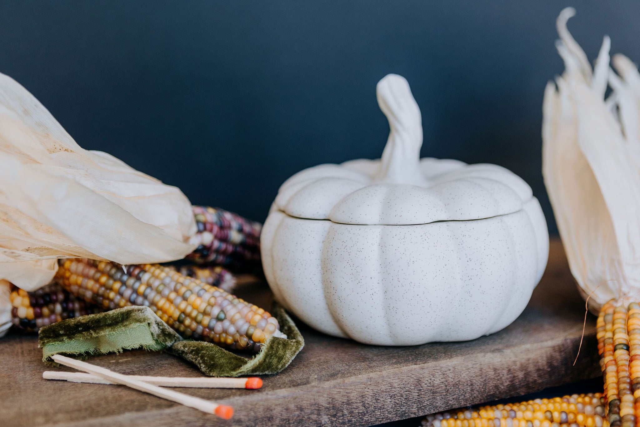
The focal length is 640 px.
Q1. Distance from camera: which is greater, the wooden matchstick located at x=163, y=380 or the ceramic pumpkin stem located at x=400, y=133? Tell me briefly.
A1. The ceramic pumpkin stem lies farther out.

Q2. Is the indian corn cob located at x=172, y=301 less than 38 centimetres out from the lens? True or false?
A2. True.

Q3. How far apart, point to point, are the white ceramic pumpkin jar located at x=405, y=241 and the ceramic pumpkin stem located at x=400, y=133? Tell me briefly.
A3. Approximately 6.8 centimetres.

